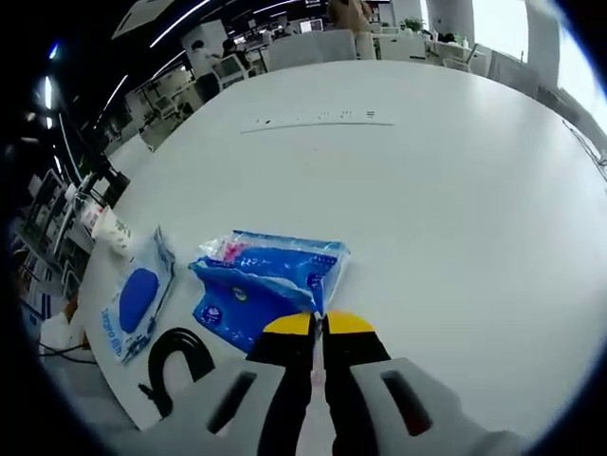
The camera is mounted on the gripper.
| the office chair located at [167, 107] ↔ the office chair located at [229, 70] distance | 97.0in |
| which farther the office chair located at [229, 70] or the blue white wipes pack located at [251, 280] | the office chair |
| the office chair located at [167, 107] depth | 123.4in |
